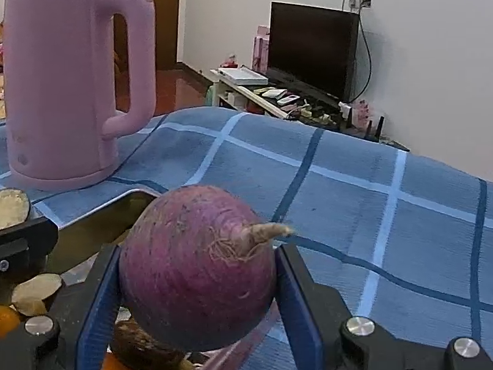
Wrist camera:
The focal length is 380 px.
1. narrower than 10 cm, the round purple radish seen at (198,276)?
yep
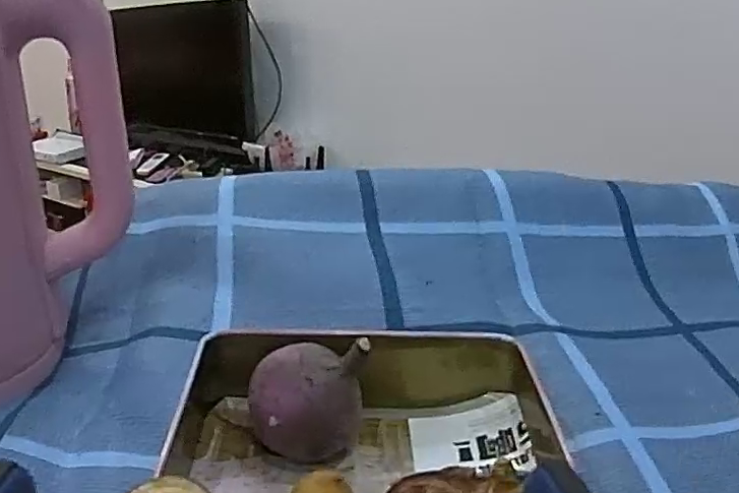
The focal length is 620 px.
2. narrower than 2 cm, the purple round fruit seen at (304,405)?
nope
